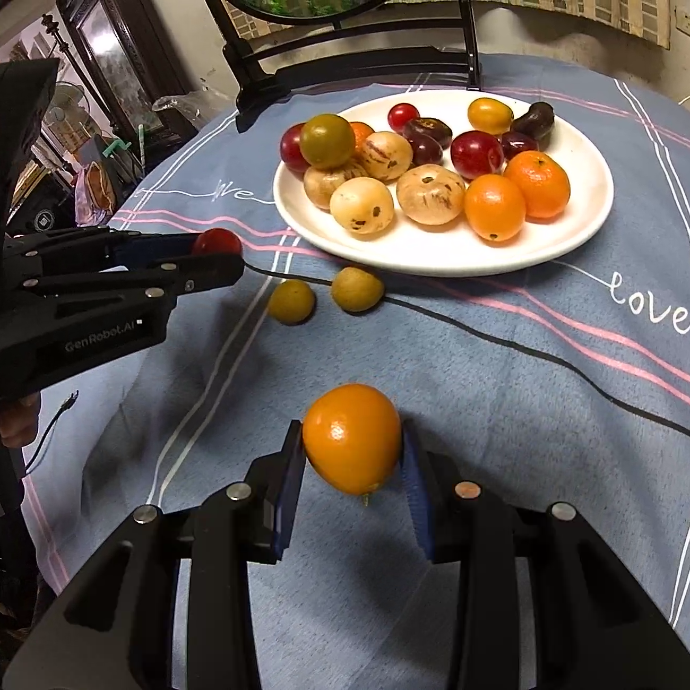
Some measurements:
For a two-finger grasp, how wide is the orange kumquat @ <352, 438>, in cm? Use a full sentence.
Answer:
The width across the orange kumquat @ <352, 438> works out to 3.7 cm.
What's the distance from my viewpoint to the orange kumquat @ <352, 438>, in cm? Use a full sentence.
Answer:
The range from the camera to the orange kumquat @ <352, 438> is 10.2 cm.
